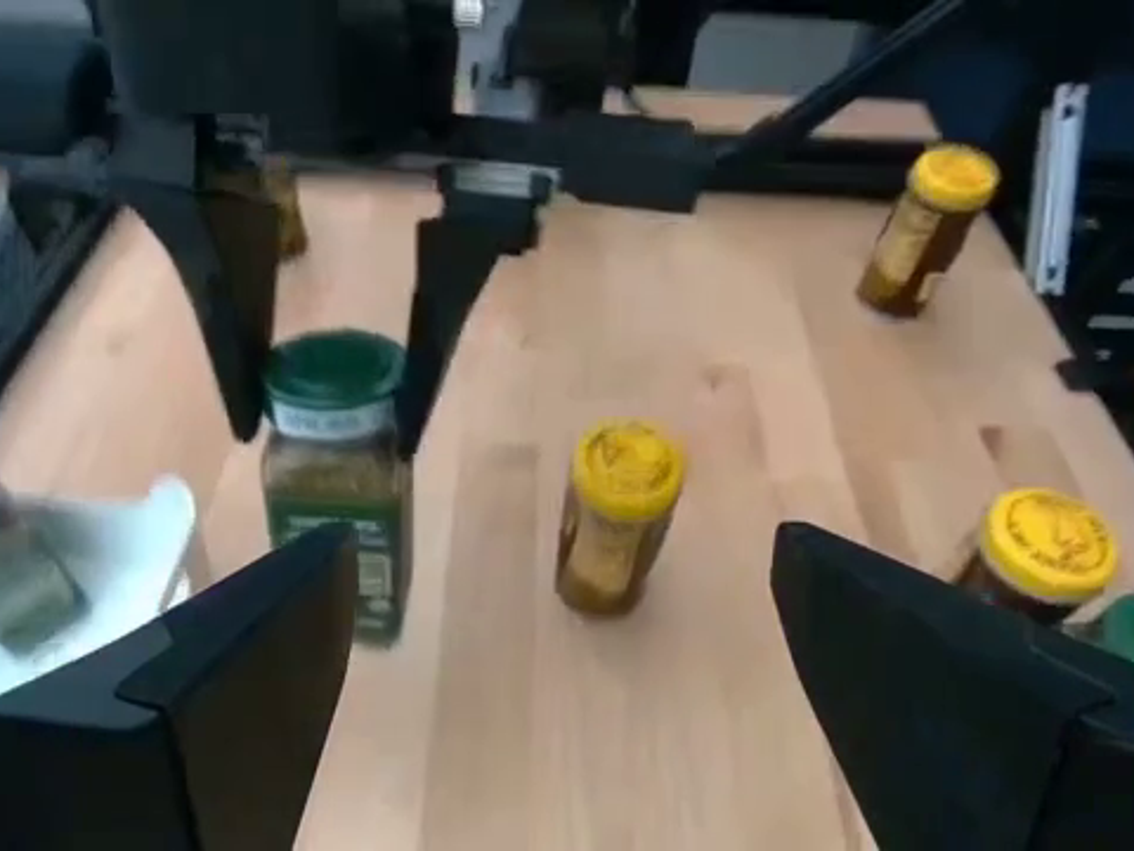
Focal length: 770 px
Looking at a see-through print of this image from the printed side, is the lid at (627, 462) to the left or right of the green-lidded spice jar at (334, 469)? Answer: Right.
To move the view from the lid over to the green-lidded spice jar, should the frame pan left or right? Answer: Left.
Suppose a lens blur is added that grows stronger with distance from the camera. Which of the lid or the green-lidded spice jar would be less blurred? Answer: The green-lidded spice jar.
